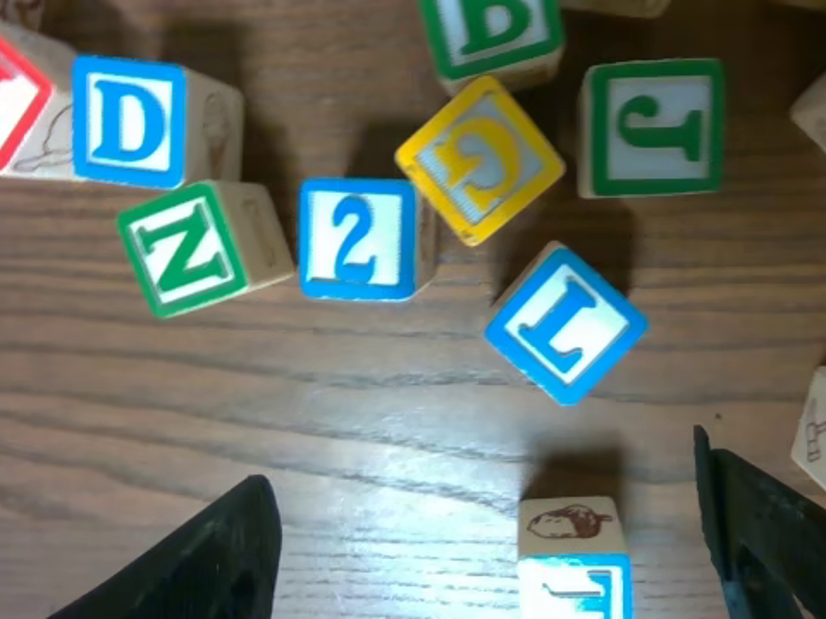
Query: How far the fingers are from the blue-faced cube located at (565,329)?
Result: About 57 mm.
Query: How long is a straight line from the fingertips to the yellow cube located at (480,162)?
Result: About 79 mm.
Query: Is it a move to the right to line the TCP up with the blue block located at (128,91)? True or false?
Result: False.
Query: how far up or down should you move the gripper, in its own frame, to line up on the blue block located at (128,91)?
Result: 63 mm up.
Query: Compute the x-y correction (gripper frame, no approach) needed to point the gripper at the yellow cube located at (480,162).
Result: 2 mm to the right, 47 mm up.
